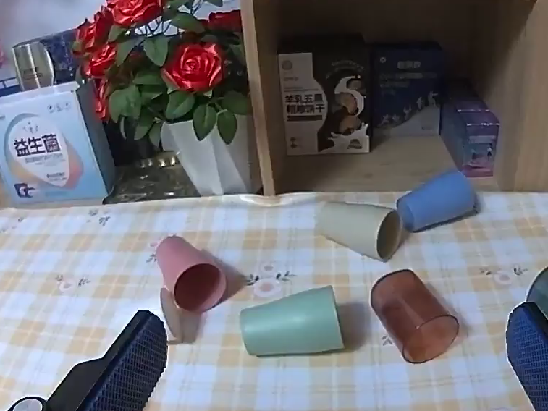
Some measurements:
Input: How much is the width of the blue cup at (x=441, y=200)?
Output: Around 6.5cm, I'd say.
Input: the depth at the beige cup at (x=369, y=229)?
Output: About 58.7cm.
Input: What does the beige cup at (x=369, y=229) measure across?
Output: The beige cup at (x=369, y=229): about 6.4cm.
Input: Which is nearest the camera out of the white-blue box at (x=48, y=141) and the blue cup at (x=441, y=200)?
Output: The closer one is the blue cup.
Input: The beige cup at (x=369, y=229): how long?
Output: I'd put the beige cup at (x=369, y=229) at 12.3cm.
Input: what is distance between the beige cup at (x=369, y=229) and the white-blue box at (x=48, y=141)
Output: Looks like 66.1cm.
